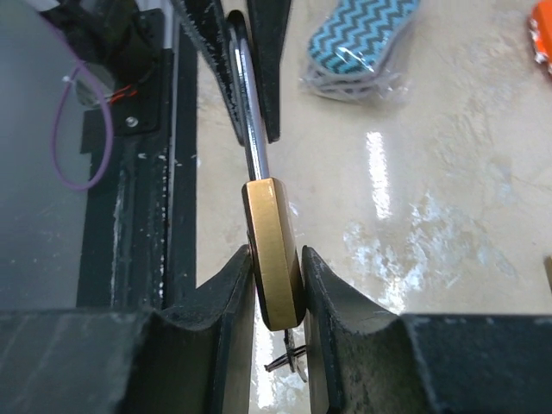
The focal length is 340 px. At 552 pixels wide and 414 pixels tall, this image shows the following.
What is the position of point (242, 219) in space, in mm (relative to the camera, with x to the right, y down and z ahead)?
(-47, 8, 401)

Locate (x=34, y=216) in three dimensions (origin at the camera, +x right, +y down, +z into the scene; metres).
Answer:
(-0.333, 0.005, 0.450)

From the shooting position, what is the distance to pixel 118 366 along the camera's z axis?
0.107 ft

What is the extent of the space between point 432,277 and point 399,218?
2.71 inches

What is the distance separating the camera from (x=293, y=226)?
1.270 ft

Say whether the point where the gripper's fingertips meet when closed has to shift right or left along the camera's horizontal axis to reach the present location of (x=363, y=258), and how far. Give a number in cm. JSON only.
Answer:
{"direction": "right", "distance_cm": 8.8}

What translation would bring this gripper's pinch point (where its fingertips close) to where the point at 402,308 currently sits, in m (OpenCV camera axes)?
(0.123, 0.080, 0.195)

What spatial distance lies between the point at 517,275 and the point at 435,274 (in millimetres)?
77

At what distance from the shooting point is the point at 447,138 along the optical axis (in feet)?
1.242

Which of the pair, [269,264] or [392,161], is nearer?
[269,264]

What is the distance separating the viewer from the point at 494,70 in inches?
15.26

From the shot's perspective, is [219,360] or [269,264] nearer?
[219,360]

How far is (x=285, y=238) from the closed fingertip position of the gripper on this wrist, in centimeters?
3.1

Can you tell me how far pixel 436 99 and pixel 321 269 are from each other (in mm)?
359

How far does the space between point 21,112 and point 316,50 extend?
44.8cm

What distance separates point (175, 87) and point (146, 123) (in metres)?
0.067

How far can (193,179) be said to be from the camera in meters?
0.427

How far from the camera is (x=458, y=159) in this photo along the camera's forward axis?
37.0 cm

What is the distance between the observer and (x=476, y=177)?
1.187 feet

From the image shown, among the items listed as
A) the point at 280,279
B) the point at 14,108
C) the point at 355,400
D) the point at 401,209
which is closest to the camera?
the point at 355,400

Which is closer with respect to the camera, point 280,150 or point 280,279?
point 280,279

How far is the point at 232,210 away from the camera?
0.406 metres

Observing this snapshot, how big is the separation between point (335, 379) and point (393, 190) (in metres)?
0.335

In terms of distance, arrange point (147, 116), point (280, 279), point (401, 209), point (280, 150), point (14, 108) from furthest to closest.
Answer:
point (14, 108) → point (147, 116) → point (280, 150) → point (401, 209) → point (280, 279)

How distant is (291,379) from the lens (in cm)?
34.7

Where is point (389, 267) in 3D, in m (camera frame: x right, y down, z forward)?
(0.112, 0.058, 0.356)

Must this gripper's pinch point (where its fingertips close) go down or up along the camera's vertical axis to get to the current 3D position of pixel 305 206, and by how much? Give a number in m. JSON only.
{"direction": "up", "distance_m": 0.024}
